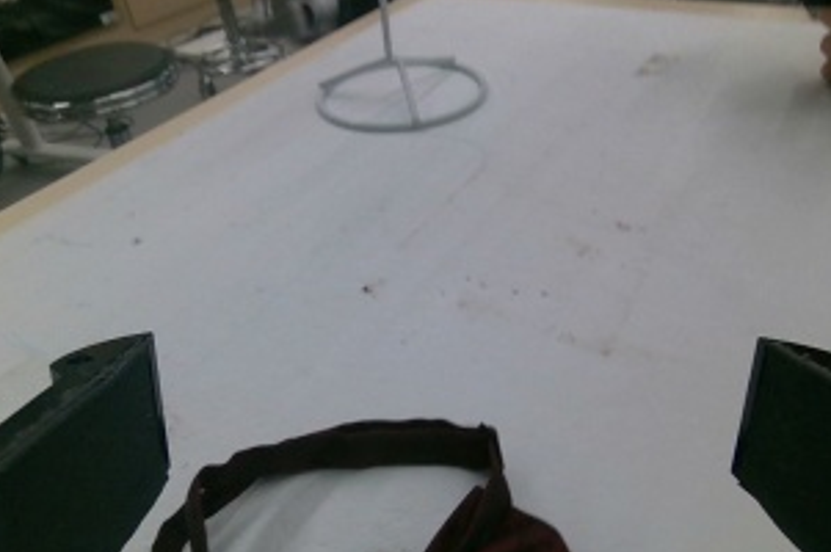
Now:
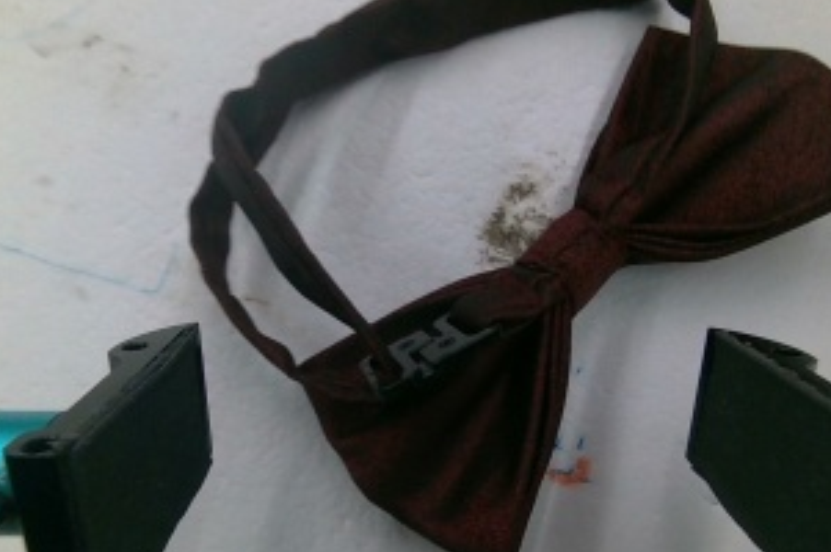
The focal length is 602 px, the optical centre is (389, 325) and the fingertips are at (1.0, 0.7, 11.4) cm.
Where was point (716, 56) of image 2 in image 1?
[508, 514]
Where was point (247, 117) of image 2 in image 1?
[212, 482]
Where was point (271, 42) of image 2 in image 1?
[260, 438]
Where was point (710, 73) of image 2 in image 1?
[501, 523]
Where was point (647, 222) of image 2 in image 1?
out of view
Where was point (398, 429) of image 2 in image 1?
out of view
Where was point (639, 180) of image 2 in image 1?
out of view
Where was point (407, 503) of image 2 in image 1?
out of view
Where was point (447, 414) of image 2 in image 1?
out of view
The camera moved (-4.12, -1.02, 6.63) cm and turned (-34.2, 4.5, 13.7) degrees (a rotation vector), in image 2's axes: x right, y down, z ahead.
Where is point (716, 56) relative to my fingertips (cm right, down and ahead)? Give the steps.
Same point in image 1: (508, 514)
Lens distortion: small
With the camera's turn undone = (508, 514) rotated by (34.2, -4.5, -13.7) degrees = (456, 118)
Shift in x = 456 - 716 = -260 px
Pixels from centre = 456 - 389 = 67 px
Depth = (focal length × move right - pixels from centre × move ahead) / shift = (602 × (-4.12) - 67 × 6.63) / (-260) = (-2480.24 - 444.21) / (-260) = -2924.45 / (-260) = 11.2 cm
Right of the camera ≈ 6.2 cm
Down from the camera ≈ -5.1 cm
Offset = (right, down, depth) - fingertips = (6.2, -5.1, 11.2) - (1.0, 0.7, 11.4) = (5.2, -5.8, -0.2) cm
If I closed now, would that point be between the fingertips? no
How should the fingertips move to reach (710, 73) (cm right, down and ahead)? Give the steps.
Same point in image 1: (501, 523)
Lens distortion: small
With the camera's turn undone = (501, 523) rotated by (34.2, -4.5, -13.7) degrees = (451, 129)
Shift in x = 451 - 710 = -259 px
Pixels from centre = 451 - 389 = 62 px
Depth = (focal length × move right - pixels from centre × move ahead) / shift = (602 × (-4.12) - 62 × 6.63) / (-259) = (-2480.24 - 411.06) / (-259) = -2891.3 / (-259) = 11.2 cm
Right of the camera = (x - centre x) × depth / focal length = (710 - 389) × 11.2 / 602 = 6.0 cm
Down from the camera = (y - centre y) × depth / focal length = (73 - 325) × 11.2 / 602 = -4.7 cm
Offset = (right, down, depth) - fingertips = (6.0, -4.7, 11.2) - (1.0, 0.7, 11.4) = (5.0, -5.4, -0.2) cm
If I closed now, would that point be between the fingertips? no
